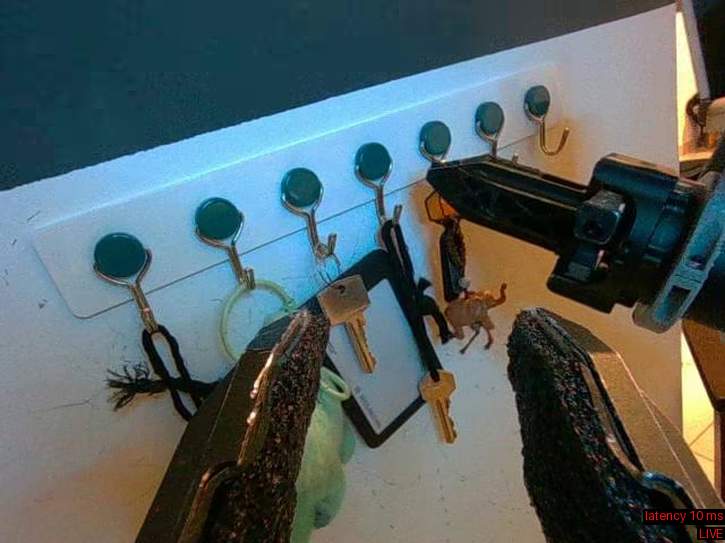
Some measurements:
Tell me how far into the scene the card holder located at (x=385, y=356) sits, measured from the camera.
Depth: 26.5 cm.
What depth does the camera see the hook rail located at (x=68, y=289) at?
Around 18.9 cm.
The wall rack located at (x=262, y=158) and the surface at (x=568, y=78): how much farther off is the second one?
About 8.6 cm.
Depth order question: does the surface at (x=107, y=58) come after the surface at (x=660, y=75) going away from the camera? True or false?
False.
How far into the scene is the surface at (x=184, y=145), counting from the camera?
Maybe 20.5 cm.
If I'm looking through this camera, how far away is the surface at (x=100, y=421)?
Roughly 20.0 cm.
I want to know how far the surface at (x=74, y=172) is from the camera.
Its depth is about 18.7 cm.
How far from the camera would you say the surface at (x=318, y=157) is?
Estimated at 23.5 cm.
